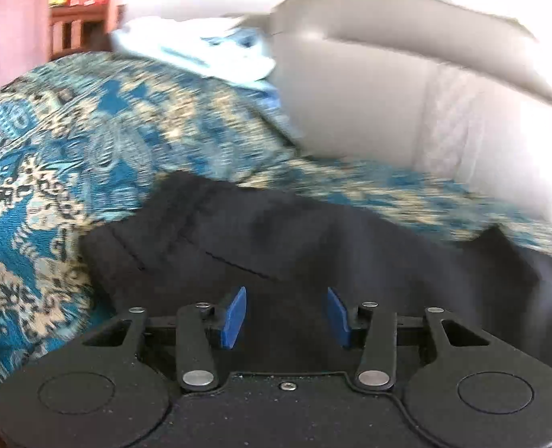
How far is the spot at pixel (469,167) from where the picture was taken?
From where the picture was taken, the spot at pixel (469,167) is about 43.8 cm away.
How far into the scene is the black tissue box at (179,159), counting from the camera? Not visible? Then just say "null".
null
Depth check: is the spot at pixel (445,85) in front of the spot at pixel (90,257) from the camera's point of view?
No
